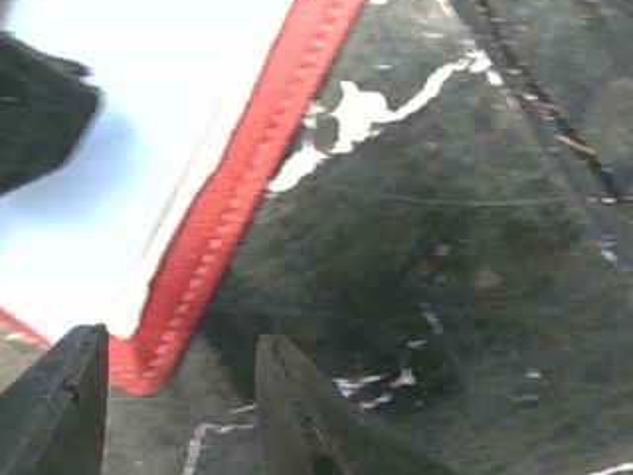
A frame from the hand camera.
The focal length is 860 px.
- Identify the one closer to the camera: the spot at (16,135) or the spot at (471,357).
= spot at (16,135)
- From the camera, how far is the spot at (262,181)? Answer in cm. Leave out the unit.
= 16.1
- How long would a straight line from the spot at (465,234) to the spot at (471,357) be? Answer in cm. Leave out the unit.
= 2.3
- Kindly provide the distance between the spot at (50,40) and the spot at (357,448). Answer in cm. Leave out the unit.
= 10.4
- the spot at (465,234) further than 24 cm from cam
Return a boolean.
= false
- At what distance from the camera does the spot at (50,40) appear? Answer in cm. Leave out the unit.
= 15.8
